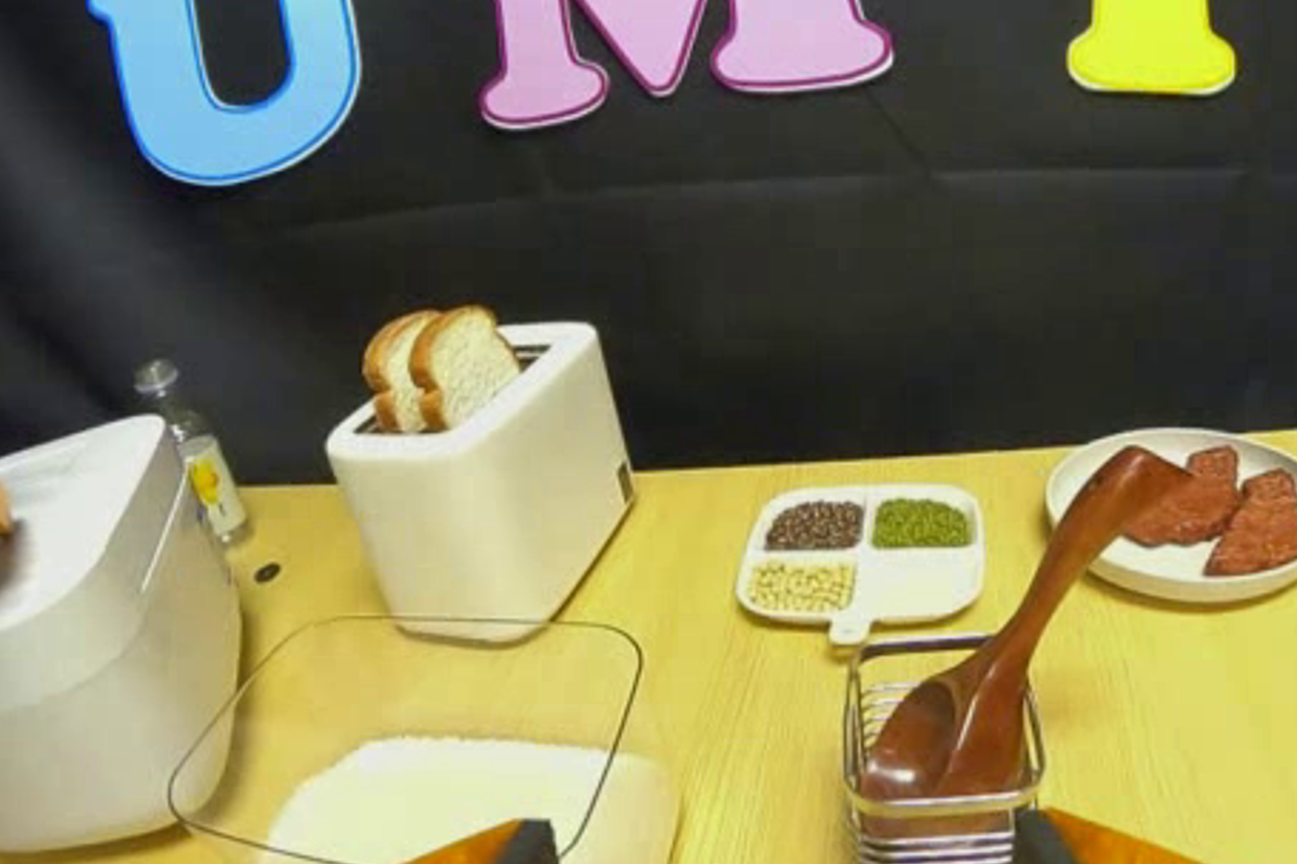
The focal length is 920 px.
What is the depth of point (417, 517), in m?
0.523
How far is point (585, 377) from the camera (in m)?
0.649
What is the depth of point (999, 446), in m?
0.864
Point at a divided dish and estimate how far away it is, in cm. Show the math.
Location: (859, 551)
Edge pixels: (738, 571), (986, 558)
Size in pixels = sqrt((986 - 738)^2 + (571 - 558)^2) = 248 px
Actual size: about 16.3 cm
Depth = focal length * actual size / size in pixels = 920 * 16.3 / 248 = 60.5 cm
